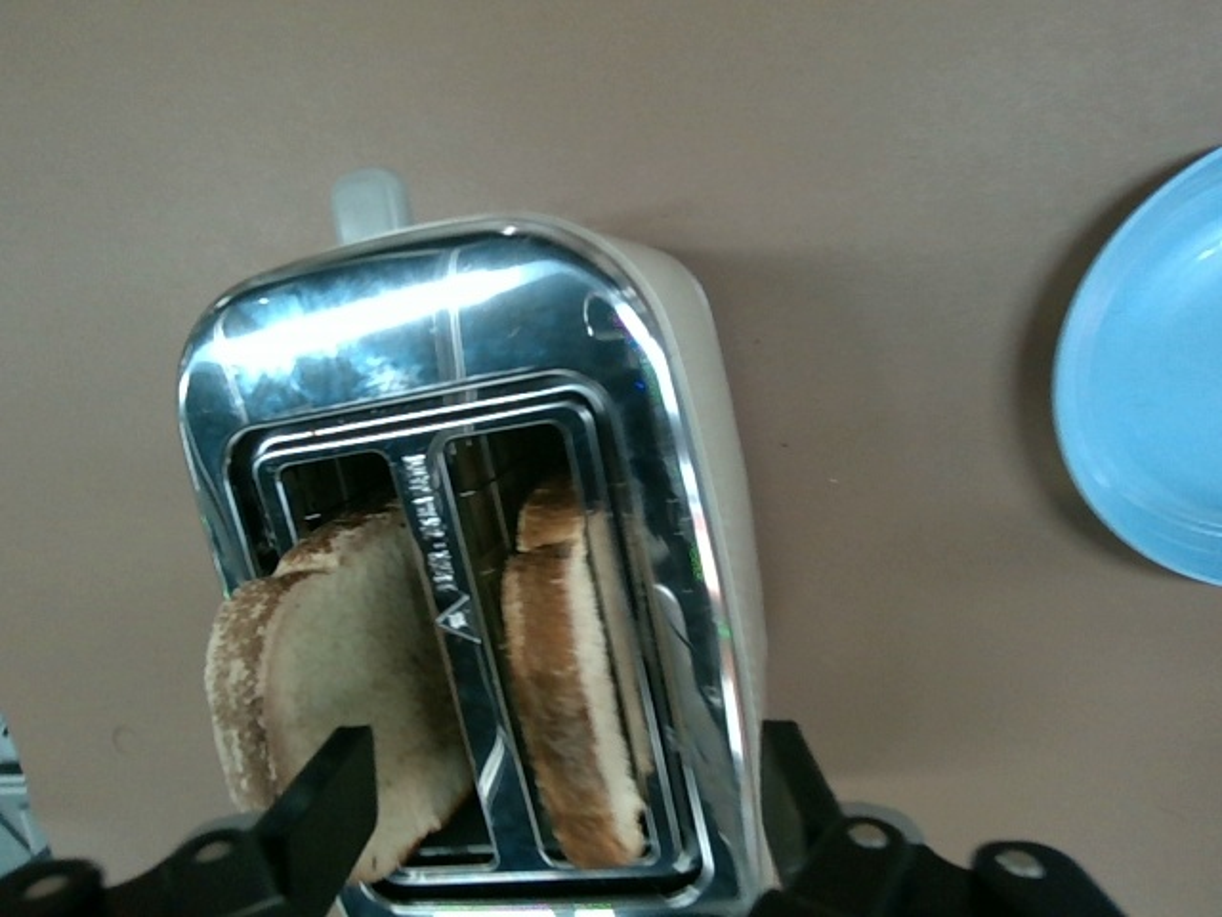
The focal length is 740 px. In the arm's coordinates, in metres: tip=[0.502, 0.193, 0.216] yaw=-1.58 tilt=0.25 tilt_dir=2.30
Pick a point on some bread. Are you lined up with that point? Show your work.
Bread: pixel (562, 682)
Going straight down, the gripper lands at: (593, 690)
Gap right in the image ≈ -0.007 m
Gap up in the image ≈ 0.003 m
Image right, in the arm's axes = (cos(yaw), sin(yaw)) = (cos(-1.58), sin(-1.58)) = (-0.009, -1.000)
Image up, in the arm's axes = (-sin(yaw), cos(yaw)) = (1.000, -0.009)
Move = gap right · image right + gap up · image up = -0.007 · (-0.009, -1.000) + 0.003 · (1.000, -0.009) = (0.003, 0.007) m
Target = tip + move = (0.502, 0.193) + (0.003, 0.007) = (0.505, 0.200) m
Length of the move = √(0.003² + 0.007²) = 0.008 m
Lined up (within 0.02 m)? 0.008 < 0.02, so yes
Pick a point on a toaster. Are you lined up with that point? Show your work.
Toaster: pixel (426, 367)
Going straight down, the gripper lands at: (593, 690)
Gap right in the image ≈ -0.048 m
Gap up in the image ≈ 0.079 m
Image right, in the arm's axes = (cos(yaw), sin(yaw)) = (cos(-1.58), sin(-1.58)) = (-0.009, -1.000)
Image up, in the arm's axes = (-sin(yaw), cos(yaw)) = (1.000, -0.009)
Move = gap right · image right + gap up · image up = -0.048 · (-0.009, -1.000) + 0.079 · (1.000, -0.009) = (0.079, 0.047) m
Target = tip + move = (0.502, 0.193) + (0.079, 0.047) = (0.581, 0.240) m
Length of the move = √(0.079² + 0.047²) = 0.092 m
Lined up (within 0.02 m)? 0.092 ≥ 0.02, so no
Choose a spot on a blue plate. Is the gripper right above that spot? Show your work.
Blue plate: pixel (1138, 354)
Going straight down, the gripper lands at: (593, 690)
Gap right in the image ≈ 0.203 m
Gap up in the image ≈ 0.062 m
Image right, in the arm's axes = (cos(yaw), sin(yaw)) = (cos(-1.58), sin(-1.58)) = (-0.009, -1.000)
Image up, in the arm's axes = (-sin(yaw), cos(yaw)) = (1.000, -0.009)
Move = gap right · image right + gap up · image up = 0.203 · (-0.009, -1.000) + 0.062 · (1.000, -0.009) = (0.060, -0.204) m
Target = tip + move = (0.502, 0.193) + (0.060, -0.204) = (0.562, -0.011) m
Length of the move = √(0.060² + (-0.204)²) = 0.213 m
Lined up (within 0.02 m)? 0.213 ≥ 0.02, so no
